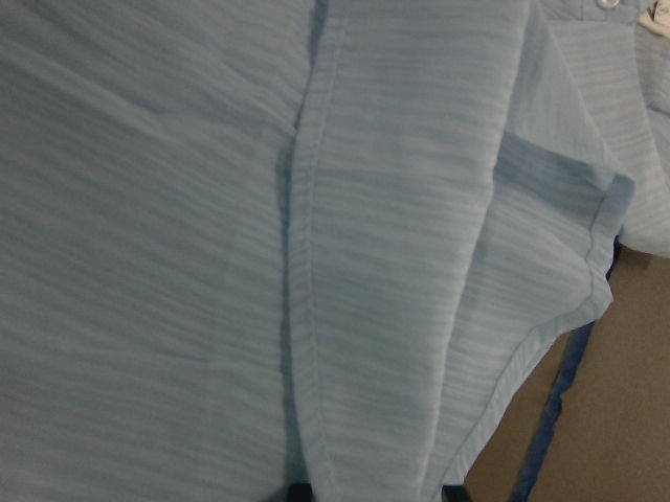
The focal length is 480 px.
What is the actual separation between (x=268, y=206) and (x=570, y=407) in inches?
5.85

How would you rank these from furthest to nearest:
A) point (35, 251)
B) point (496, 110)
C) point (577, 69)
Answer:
point (577, 69) > point (496, 110) > point (35, 251)

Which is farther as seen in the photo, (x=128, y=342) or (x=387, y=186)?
(x=387, y=186)

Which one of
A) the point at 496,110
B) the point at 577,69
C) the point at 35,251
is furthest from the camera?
the point at 577,69

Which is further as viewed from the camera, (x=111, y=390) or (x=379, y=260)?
(x=379, y=260)

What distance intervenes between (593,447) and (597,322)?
52mm

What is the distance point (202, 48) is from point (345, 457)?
0.134 metres

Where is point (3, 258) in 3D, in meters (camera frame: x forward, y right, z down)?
(0.125, -0.086, 0.002)

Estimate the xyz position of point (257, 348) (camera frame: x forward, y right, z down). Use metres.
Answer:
(0.148, -0.024, 0.030)

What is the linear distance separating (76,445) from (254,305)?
0.197 feet

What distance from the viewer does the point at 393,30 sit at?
0.520ft

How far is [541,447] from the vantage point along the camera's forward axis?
0.629 ft

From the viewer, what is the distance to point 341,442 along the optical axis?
0.503ft

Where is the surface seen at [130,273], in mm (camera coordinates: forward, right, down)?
(136, -58, 7)

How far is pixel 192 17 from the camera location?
144mm

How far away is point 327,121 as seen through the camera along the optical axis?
0.511ft

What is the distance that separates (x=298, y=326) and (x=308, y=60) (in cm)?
8.6

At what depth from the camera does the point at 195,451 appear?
14.1cm

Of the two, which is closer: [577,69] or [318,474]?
[318,474]

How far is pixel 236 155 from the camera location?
0.484 feet

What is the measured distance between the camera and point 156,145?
140 millimetres

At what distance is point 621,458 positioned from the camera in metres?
0.208

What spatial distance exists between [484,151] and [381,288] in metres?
0.054
